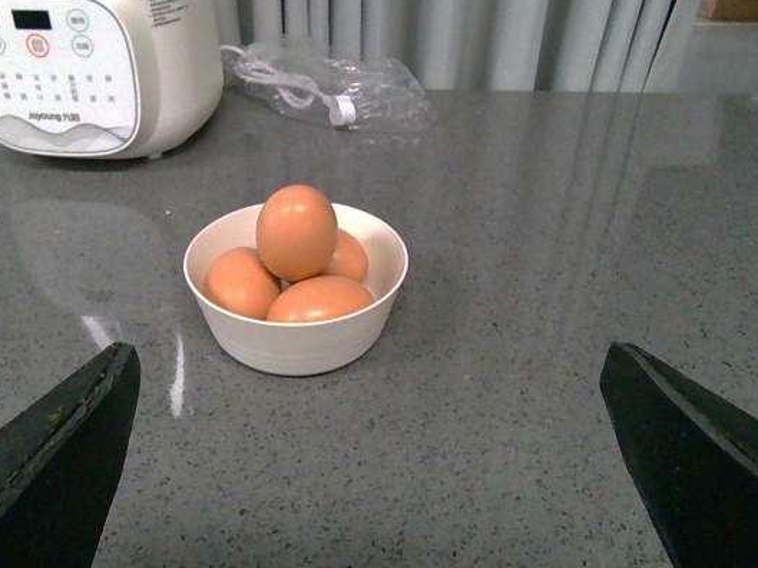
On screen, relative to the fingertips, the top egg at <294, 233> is higher.
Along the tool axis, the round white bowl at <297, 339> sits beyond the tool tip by 13 cm.
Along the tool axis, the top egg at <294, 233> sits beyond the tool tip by 17 cm.
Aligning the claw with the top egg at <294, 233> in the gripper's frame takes 2 cm to the left and 7 cm down.
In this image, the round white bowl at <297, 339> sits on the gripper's left.
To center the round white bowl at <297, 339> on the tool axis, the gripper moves 2 cm to the left and 11 cm down.
